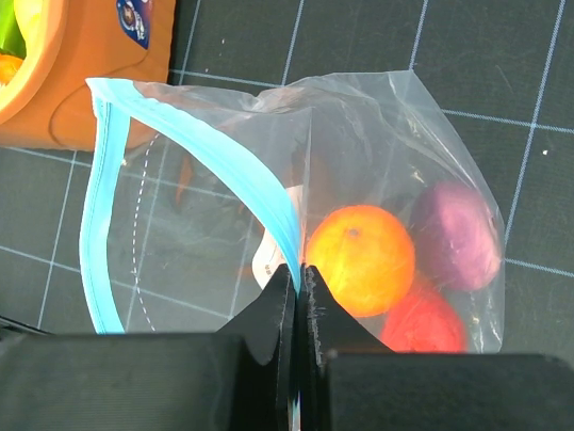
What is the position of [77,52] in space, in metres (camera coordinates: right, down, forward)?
(-0.134, -0.104, 0.274)

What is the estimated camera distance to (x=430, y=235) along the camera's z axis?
338mm

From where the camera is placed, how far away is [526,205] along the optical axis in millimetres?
320

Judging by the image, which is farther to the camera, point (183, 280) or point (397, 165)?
point (183, 280)

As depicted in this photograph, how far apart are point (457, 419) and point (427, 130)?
1.126ft

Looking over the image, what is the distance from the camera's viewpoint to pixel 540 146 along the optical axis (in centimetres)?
32.0

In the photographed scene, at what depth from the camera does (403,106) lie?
0.35 m

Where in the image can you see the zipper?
(107, 216)

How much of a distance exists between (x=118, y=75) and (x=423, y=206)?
0.852ft

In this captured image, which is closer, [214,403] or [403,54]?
[214,403]

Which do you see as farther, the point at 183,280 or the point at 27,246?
the point at 27,246

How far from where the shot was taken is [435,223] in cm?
33.8

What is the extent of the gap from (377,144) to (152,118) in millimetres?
257

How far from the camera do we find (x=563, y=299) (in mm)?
309

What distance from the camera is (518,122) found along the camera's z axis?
1.067 feet

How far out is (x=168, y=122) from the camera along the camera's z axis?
0.13 meters

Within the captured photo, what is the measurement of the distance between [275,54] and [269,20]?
3.3 cm

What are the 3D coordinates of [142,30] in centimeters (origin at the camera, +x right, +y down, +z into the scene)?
(-11.6, -14.8, 34.2)
